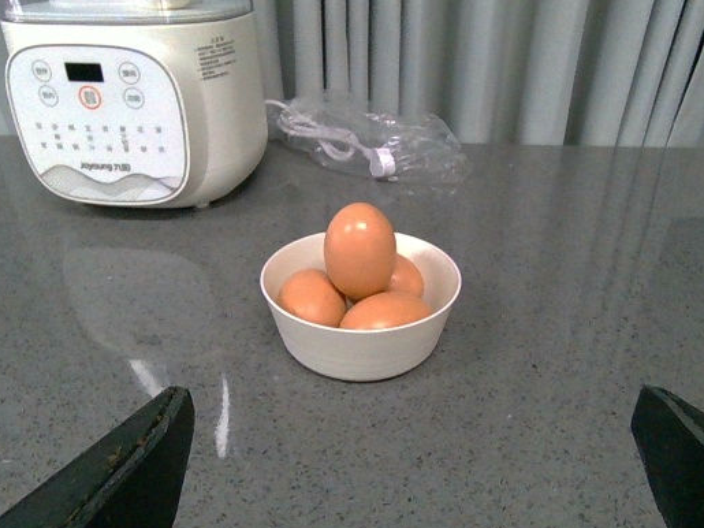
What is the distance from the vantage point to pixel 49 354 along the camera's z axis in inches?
12.88

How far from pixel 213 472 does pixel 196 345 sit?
10.2cm

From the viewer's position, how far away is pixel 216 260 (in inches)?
16.97

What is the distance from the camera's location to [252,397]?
29.5 centimetres

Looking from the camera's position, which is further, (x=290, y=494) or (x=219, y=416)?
(x=219, y=416)

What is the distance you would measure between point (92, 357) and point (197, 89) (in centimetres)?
23.2

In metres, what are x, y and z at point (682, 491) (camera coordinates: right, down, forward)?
(0.053, 0.037, 0.085)

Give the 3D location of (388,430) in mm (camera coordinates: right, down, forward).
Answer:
(19, 85, 274)

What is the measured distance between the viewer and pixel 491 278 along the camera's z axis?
16.12 inches

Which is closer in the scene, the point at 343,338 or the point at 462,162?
the point at 343,338

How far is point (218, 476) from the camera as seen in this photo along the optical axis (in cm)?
24.9

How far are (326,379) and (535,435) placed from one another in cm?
11.6

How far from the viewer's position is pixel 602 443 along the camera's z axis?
0.265m

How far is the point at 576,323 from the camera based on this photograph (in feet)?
1.171

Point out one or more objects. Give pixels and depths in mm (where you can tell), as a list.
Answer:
- cable (384, 163)
- white bowl (362, 348): 279 mm

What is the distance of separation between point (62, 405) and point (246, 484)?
11.9 centimetres

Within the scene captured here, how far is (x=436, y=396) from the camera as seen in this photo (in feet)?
0.970

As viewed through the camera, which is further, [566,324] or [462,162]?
[462,162]
